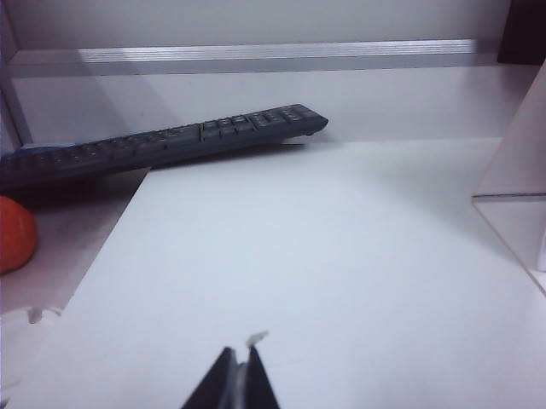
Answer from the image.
Query: How far is the dark keyboard @ (161,140) laterally from where the fingertips are, in cm? Count left as positive.
Result: 13.2
Query: Forward distance along the gripper's axis, fingertips to the dark keyboard @ (161,140), in cm?
Result: 36.6
